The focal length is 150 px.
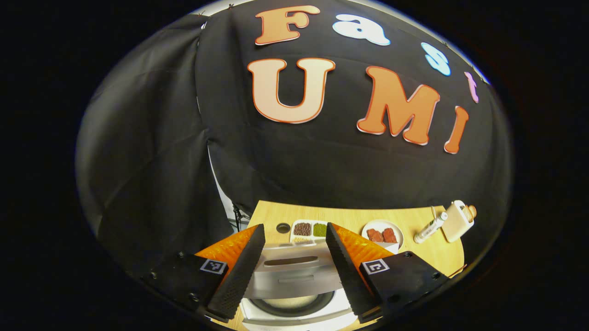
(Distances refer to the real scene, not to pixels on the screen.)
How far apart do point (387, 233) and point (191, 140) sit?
0.991 meters

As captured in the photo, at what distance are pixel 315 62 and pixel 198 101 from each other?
0.563 m

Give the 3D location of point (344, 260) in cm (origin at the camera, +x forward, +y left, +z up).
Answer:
(8.0, -3.6, -7.5)

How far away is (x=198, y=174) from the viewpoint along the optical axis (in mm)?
650

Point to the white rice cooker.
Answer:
(294,313)

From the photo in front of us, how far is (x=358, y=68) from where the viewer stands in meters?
0.365

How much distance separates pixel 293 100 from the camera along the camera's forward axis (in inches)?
19.64

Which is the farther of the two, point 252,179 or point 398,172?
point 252,179

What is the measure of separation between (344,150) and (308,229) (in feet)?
1.254

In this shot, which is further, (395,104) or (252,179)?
(252,179)

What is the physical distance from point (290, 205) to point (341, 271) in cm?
60.5

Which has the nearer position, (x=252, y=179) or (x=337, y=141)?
(x=337, y=141)

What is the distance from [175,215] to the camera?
469mm

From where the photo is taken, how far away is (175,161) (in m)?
0.481

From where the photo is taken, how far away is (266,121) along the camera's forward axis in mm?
577

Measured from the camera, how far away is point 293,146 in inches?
23.95

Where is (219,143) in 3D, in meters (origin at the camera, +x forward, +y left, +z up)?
(0.687, 0.384, 0.142)

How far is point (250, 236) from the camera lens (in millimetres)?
119
